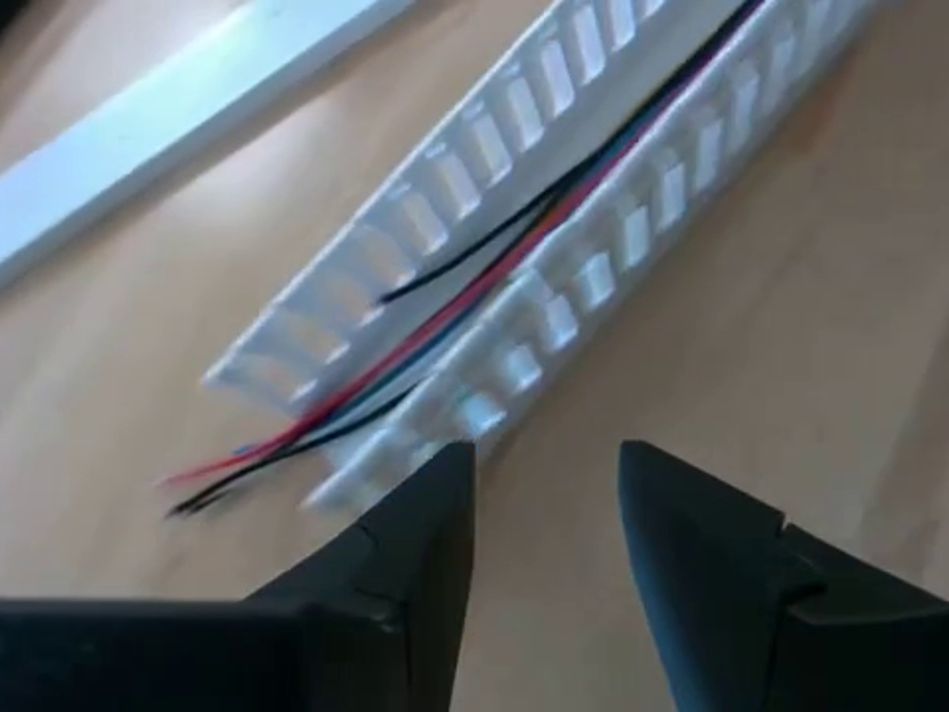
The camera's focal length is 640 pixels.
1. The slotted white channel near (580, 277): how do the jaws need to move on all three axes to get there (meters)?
0.013 metres to the right, then 0.021 metres up, then 0.058 metres forward
